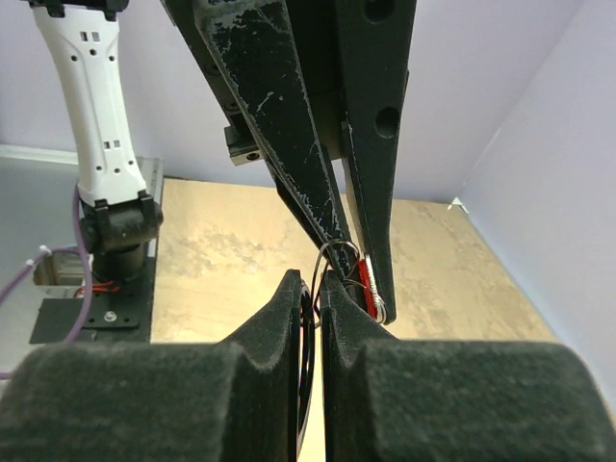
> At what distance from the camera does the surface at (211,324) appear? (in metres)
0.530 metres
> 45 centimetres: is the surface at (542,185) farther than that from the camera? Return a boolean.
True
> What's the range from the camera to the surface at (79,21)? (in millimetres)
347 millimetres
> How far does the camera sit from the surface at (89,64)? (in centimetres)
36.6 centimetres
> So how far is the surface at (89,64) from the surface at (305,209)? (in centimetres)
36.2 centimetres
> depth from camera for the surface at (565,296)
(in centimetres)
72.8 centimetres
